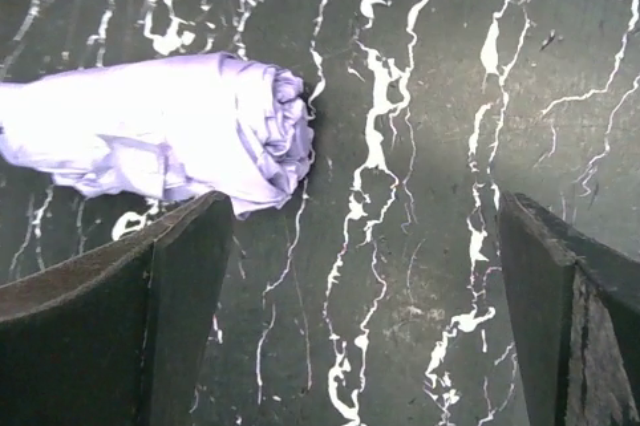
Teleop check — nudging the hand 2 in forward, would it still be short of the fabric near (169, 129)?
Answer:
Yes
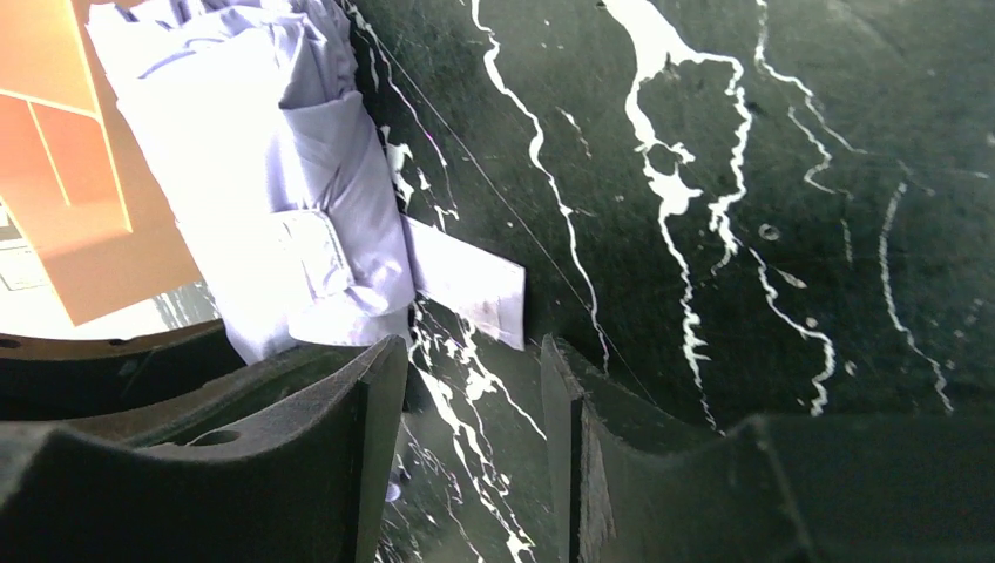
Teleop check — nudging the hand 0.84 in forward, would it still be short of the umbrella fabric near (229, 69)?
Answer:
Yes
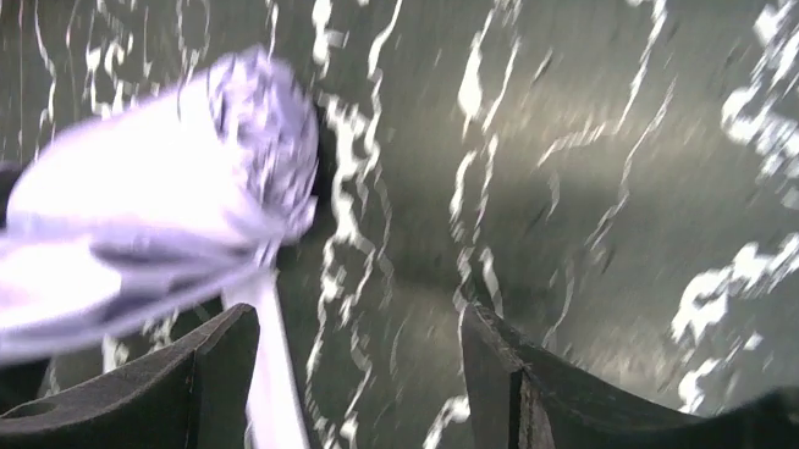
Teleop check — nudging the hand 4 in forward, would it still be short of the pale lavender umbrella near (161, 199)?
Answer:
No
